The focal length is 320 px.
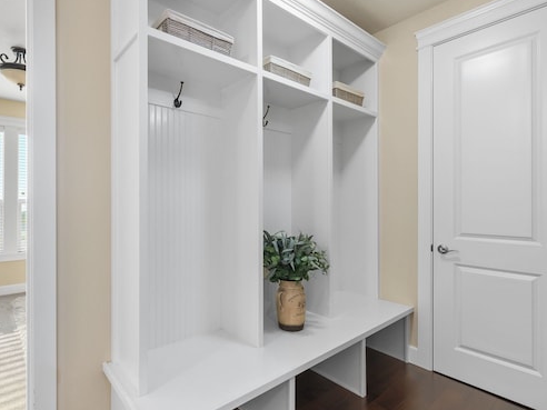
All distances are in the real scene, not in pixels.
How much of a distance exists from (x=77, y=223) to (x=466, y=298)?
90.2 inches

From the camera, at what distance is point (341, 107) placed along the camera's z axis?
2.24 meters

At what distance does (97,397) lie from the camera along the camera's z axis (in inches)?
55.1

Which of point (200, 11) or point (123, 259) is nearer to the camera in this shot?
point (123, 259)

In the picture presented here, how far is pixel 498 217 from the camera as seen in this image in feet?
6.67

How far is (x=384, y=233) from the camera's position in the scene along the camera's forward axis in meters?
2.57

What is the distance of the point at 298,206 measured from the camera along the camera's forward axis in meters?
2.21

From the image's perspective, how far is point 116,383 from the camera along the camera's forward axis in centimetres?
128

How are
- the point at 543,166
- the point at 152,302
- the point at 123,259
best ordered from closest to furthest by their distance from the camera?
the point at 123,259 < the point at 152,302 < the point at 543,166

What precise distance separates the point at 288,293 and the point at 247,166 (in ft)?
2.49

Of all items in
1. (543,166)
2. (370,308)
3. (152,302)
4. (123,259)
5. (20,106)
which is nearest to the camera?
(123,259)

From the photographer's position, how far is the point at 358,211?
8.70 feet

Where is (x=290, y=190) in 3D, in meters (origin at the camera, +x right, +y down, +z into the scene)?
(0.11, -0.10, 2.25)

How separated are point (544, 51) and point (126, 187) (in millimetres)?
2299

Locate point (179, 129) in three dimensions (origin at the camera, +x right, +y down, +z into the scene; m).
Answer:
(-0.51, -0.40, 1.70)

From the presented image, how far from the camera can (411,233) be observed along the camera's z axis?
2.41 meters

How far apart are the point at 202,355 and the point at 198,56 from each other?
55.8 inches

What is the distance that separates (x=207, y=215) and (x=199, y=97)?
0.66 meters

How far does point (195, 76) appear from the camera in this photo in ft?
5.49

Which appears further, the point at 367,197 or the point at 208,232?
the point at 367,197

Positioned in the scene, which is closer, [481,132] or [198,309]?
[198,309]

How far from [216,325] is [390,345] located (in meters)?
1.41

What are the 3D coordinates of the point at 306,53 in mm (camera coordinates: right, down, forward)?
(205, -991, 2169)
